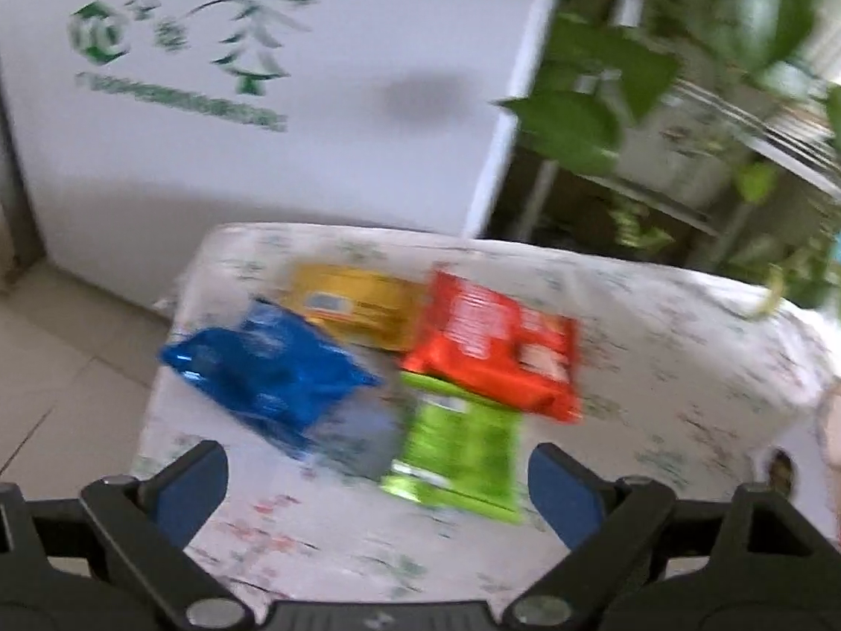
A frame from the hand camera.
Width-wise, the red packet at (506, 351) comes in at 9cm.
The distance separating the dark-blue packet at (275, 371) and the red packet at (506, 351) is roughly 13cm.
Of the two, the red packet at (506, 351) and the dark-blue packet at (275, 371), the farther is the red packet.
